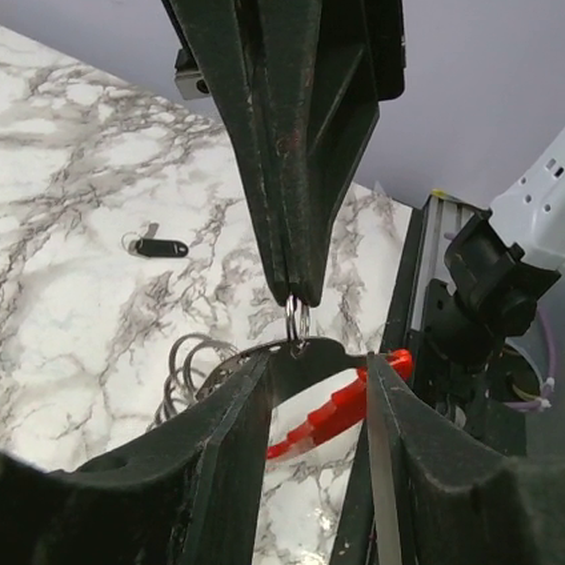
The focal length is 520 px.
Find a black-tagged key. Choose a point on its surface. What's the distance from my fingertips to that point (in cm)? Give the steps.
Where the fingertips would meet: pixel (318, 369), depth: about 14.9 cm
Black-tagged key: pixel (145, 247), depth: about 48.3 cm
Forward = object depth - fingertip depth = 48.3 - 14.9 = 33.4 cm
Right of the fingertips: about -17.4 cm
Down from the fingertips: about -7.1 cm
Straight-line distance = sqrt(forward^2 + right^2 + down^2) = sqrt(33.4^2 + (-17.4)^2 + (-7.1)^2) = 38.3 cm
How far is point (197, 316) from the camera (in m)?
0.45
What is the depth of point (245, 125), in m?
0.12
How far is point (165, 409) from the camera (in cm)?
38.0
